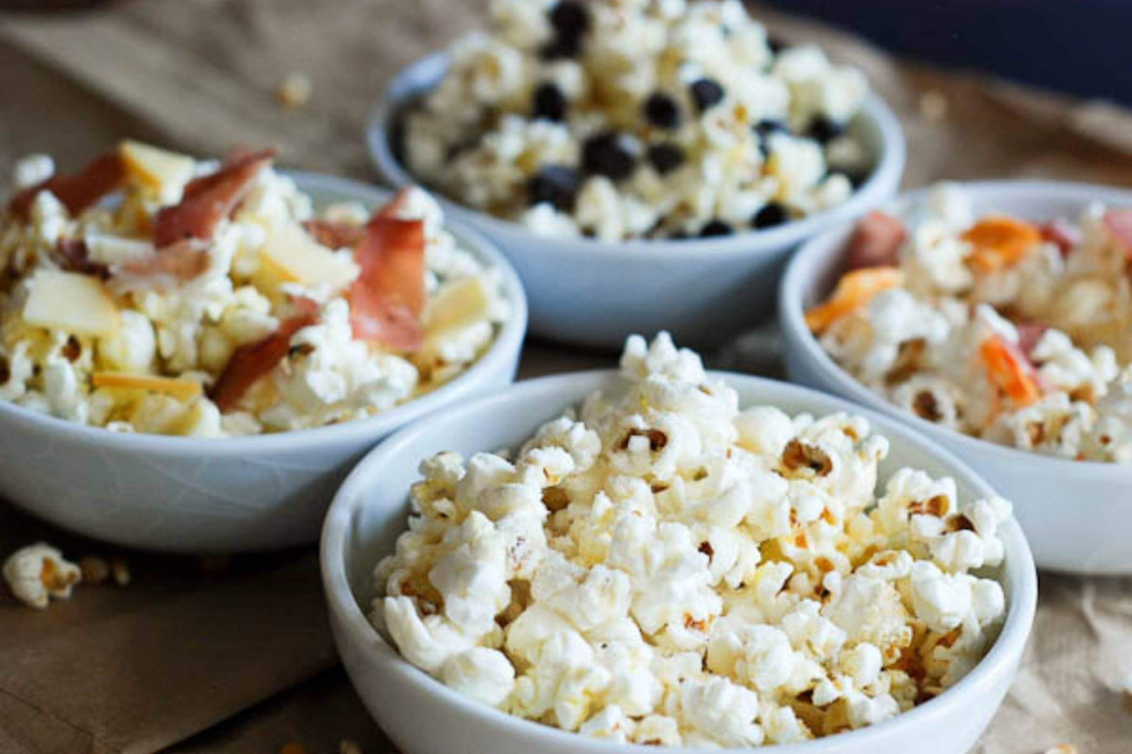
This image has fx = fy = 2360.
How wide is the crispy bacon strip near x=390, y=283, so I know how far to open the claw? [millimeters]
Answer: 15 mm
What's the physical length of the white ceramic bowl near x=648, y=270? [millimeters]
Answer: 123 mm
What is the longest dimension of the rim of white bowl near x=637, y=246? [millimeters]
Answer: 131 mm
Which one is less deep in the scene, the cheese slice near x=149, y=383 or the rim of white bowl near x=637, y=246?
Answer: the cheese slice
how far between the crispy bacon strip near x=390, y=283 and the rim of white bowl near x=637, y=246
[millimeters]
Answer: 73 mm
